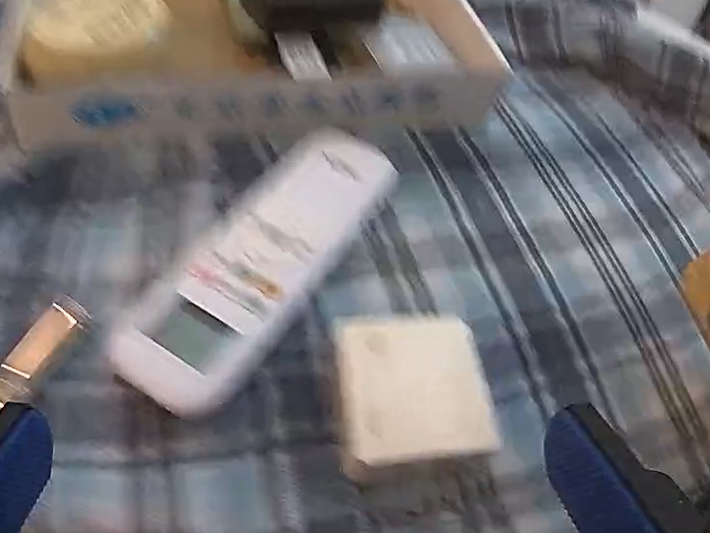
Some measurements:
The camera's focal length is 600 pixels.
the white remote seen at (206, 321) span across: 4 cm.
